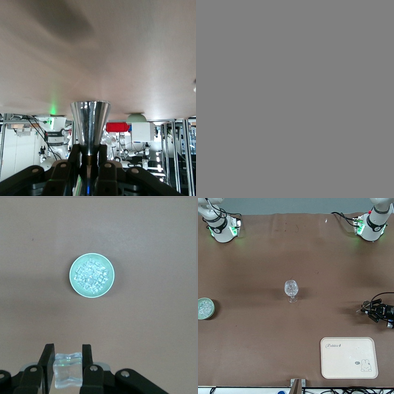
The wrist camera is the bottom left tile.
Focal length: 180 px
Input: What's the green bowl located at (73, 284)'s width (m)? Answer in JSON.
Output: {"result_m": 0.139}
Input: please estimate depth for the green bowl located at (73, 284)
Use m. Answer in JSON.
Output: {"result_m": 0.573}
